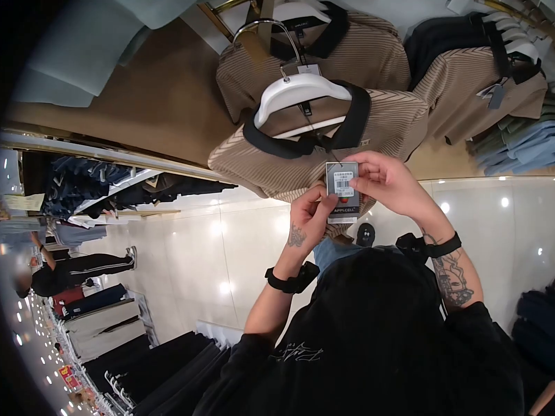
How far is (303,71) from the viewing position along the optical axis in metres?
0.43

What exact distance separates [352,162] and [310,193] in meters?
0.08

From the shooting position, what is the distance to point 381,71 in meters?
0.41

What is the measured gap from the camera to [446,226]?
0.23 metres

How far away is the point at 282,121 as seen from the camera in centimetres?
34.3

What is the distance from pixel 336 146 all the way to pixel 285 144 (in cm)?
8.6

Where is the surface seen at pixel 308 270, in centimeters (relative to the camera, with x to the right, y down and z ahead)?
(5.9, 12.3, 40.5)

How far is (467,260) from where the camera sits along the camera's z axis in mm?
233

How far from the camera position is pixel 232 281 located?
1716mm

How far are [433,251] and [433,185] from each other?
1.27 metres

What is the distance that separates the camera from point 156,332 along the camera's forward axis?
2.14 metres

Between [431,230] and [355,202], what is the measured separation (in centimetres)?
12.9

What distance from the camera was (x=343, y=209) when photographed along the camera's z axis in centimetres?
32.9

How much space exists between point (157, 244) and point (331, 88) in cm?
231.5

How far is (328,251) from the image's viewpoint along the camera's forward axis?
681mm

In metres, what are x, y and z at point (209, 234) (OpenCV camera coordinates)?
(-0.608, 0.224, 1.803)

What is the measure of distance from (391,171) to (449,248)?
0.15 m

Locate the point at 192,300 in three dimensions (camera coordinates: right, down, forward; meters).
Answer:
(-0.908, 0.922, 1.909)
